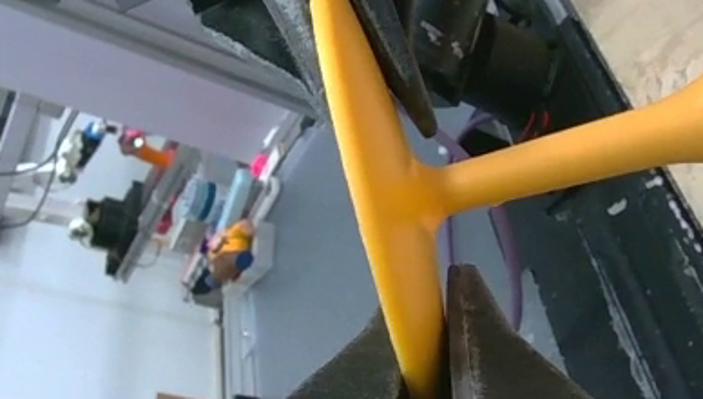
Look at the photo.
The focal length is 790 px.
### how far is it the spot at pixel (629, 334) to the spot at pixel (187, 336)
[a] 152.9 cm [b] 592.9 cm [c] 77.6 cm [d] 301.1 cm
d

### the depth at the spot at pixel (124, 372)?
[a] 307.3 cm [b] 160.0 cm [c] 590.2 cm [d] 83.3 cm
a

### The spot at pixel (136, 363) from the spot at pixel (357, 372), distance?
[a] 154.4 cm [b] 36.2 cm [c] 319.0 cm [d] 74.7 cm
c

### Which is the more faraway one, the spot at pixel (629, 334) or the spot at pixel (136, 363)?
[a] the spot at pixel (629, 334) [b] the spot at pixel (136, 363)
b

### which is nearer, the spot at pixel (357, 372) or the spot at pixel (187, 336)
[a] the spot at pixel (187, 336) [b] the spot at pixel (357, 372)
b

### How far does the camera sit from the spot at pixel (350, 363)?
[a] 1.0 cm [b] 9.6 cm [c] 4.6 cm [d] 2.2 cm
b

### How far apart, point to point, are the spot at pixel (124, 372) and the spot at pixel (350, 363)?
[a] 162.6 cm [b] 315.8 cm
b

